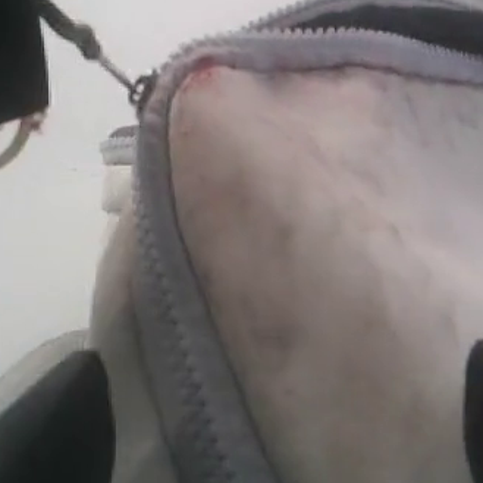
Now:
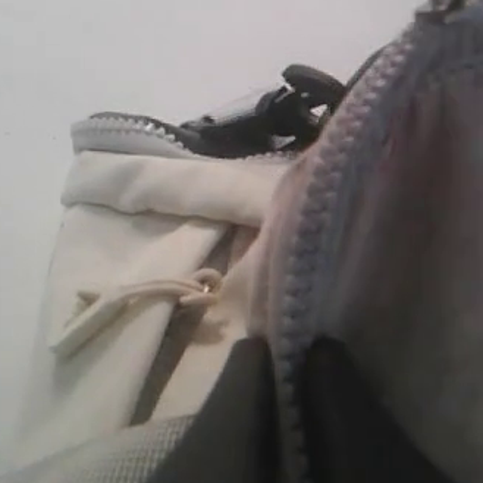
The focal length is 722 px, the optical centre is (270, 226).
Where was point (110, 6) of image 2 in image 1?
[97, 68]
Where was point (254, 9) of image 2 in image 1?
[229, 22]
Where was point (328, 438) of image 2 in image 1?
on the gripper
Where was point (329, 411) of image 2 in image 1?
on the gripper
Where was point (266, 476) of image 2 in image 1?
on the gripper
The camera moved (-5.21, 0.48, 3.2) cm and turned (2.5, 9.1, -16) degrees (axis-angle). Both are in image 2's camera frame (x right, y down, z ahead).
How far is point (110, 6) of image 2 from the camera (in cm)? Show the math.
Match in image 1: (97, 68)
Lens distortion: small
Corrected for the turn = (97, 68) rotated by (-2.5, -9.1, 16) degrees = (23, 35)
Parallax in x = 23 - 110 = -87 px
Pixels from centre = 23 - 270 = -247 px
Depth = (focal length * move right - pixels from centre * move ahead) / parallax = (722 * (-5.21) - (-247) * 3.2) / (-87) = (-3761.62 - (-790.4)) / (-87) = -2971.22 / (-87) = 34.2 cm
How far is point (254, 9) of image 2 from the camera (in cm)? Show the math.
Match in image 1: (229, 22)
Lens distortion: small
Corrected for the turn = (229, 22) rotated by (-2.5, -9.1, 16) degrees = (169, 33)
Parallax in x = 169 - 254 = -85 px
Pixels from centre = 169 - 270 = -101 px
Depth = (focal length * move right - pixels from centre * move ahead) / parallax = (722 * (-5.21) - (-101) * 3.2) / (-85) = (-3761.62 - (-323.2)) / (-85) = -3438.42 / (-85) = 40.5 cm
